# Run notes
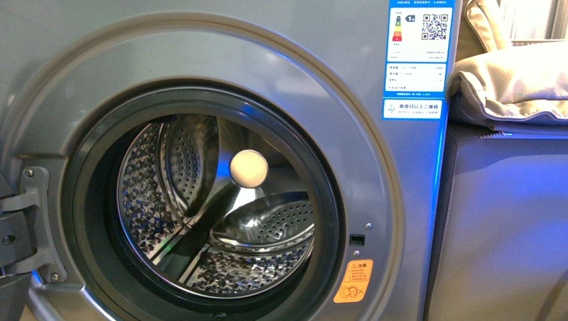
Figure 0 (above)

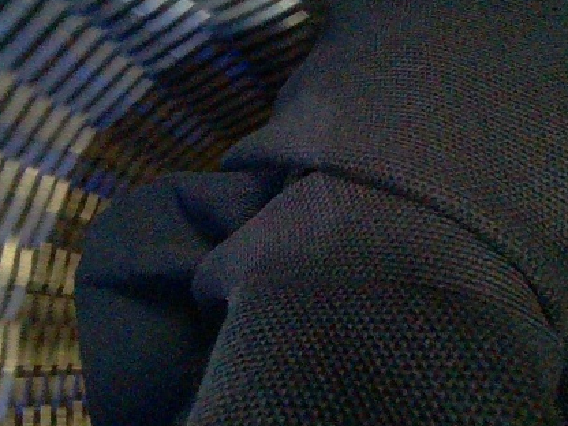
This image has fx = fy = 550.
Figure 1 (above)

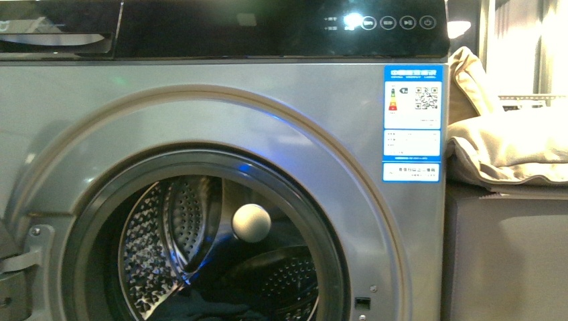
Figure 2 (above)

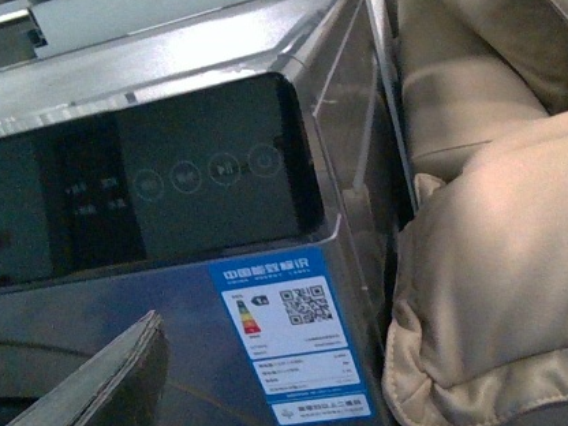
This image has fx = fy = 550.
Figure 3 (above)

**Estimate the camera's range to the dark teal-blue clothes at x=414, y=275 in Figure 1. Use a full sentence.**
The scene depth at the dark teal-blue clothes at x=414, y=275 in Figure 1 is 6.3 centimetres.

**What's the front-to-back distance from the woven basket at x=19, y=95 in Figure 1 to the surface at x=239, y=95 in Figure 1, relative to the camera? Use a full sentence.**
The front-to-back separation from the woven basket at x=19, y=95 in Figure 1 back to the surface at x=239, y=95 in Figure 1 is 5.9 centimetres.

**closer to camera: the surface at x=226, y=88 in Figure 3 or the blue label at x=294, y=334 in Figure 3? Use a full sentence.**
Between the surface at x=226, y=88 in Figure 3 and the blue label at x=294, y=334 in Figure 3, the one more in the foreground is the surface at x=226, y=88 in Figure 3.

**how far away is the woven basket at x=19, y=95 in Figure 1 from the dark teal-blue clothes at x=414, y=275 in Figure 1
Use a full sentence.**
The distance separating the dark teal-blue clothes at x=414, y=275 in Figure 1 and the woven basket at x=19, y=95 in Figure 1 is roughly 18.7 centimetres.

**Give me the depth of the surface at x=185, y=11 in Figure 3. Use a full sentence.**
Along the camera's viewing axis, the surface at x=185, y=11 in Figure 3 is 81.0 centimetres out.

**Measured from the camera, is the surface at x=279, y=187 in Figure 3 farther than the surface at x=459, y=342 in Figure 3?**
no

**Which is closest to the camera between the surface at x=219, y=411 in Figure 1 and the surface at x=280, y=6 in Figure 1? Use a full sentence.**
From the camera's viewpoint, the closer of the surface at x=219, y=411 in Figure 1 and the surface at x=280, y=6 in Figure 1 is the surface at x=219, y=411 in Figure 1.

